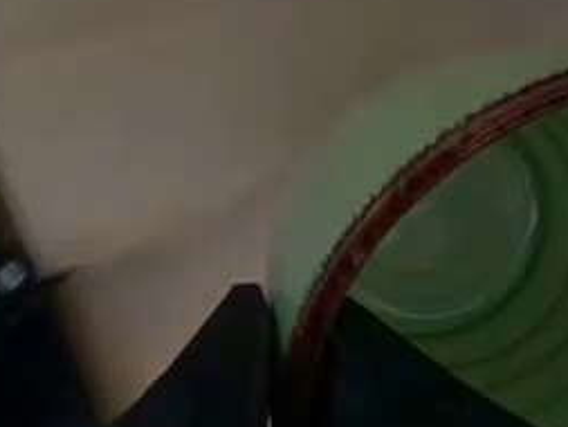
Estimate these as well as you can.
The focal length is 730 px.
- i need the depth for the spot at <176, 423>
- Approximately 65 mm
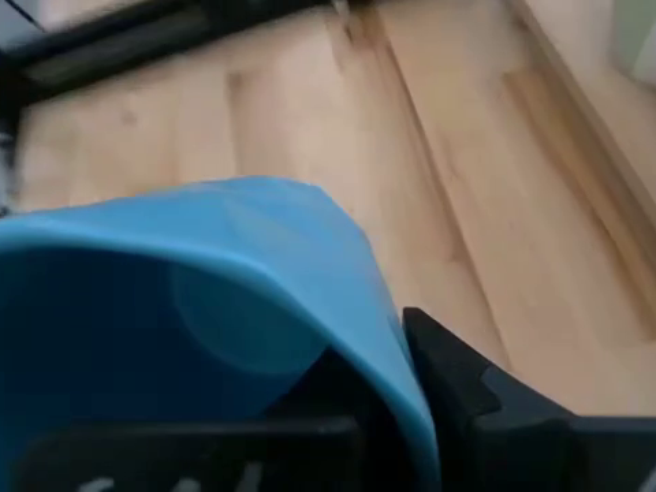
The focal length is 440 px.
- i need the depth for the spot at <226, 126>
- Approximately 358 mm
